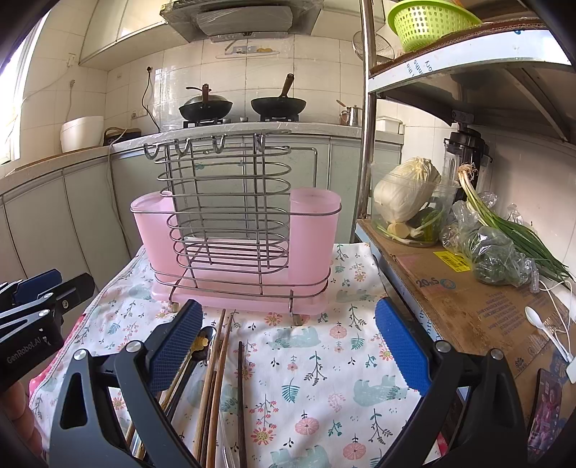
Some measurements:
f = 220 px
**Which has the lower depth value, pixel x=355, y=249 or pixel x=117, y=156? Answer in a sentence.**
It's pixel x=355, y=249.

**Any idea how far pixel x=355, y=249 is from pixel x=257, y=393, in millimetres? Answer in a sentence.**
I get 325 mm.

**What's the z-distance of pixel x=269, y=189 from the camera, in millimetres? Tell me briefly.**
1010 mm.

**Let me know the depth of pixel x=430, y=147. (in millimetres) Answer in a sentence.**
The camera is 720 mm from pixel x=430, y=147.

**How far is pixel x=379, y=183 from where the picture was taken, in millimetres? Tell me briefly.**
461 mm or so.

**Distance between pixel x=269, y=189 and pixel x=291, y=128 please
(in millimetres) Answer in a sentence.**
I get 302 mm.

**What distance is pixel x=291, y=128 from the camera at, in millimetres? Tell me briefly.**
Roughly 885 mm.

